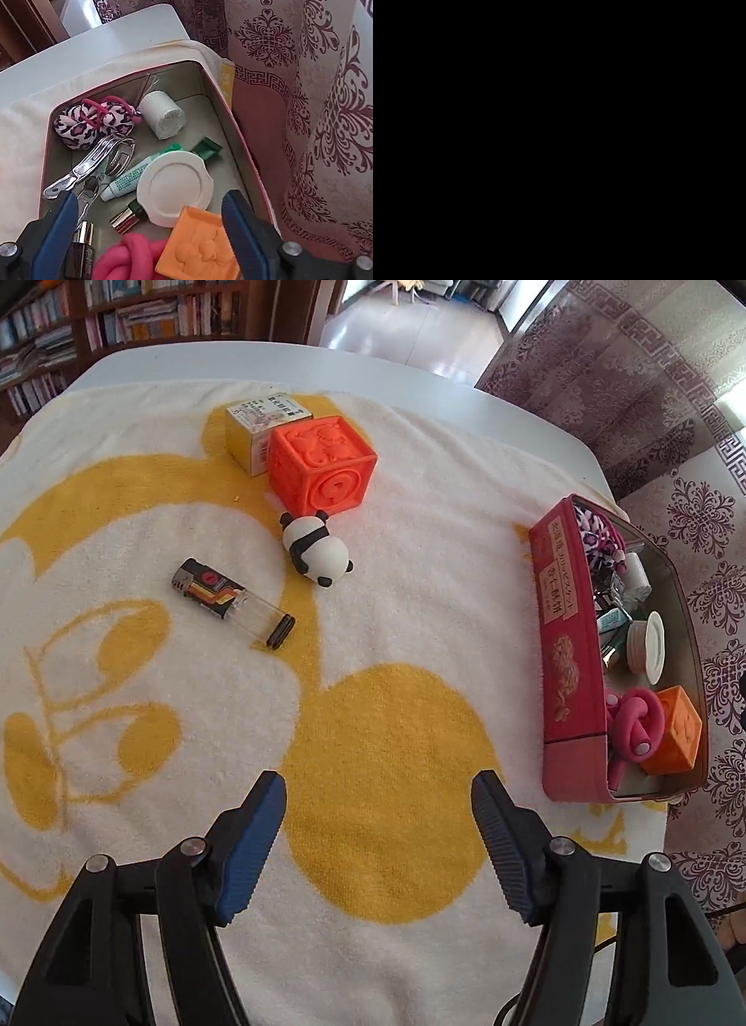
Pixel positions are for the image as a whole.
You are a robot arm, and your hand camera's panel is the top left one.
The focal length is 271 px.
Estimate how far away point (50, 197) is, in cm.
22.2
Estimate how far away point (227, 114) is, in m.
0.231
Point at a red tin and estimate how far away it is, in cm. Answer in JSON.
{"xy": [49, 150], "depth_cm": 26.1}
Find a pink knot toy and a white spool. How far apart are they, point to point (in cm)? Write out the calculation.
Pink knot toy: pixel (130, 274), depth ≈ 17.0 cm
White spool: pixel (175, 189), depth ≈ 22.2 cm
Difference in the image plane ≈ 6.2 cm
Depth difference = 22.2 - 17.0 = 5.2 cm
Straight-line distance = √(difference in the image plane² + depth difference²) = √(6.2² + 5.2²) = 8.1 cm
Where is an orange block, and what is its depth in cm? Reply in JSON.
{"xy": [203, 252], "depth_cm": 16.2}
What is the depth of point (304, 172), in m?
0.274
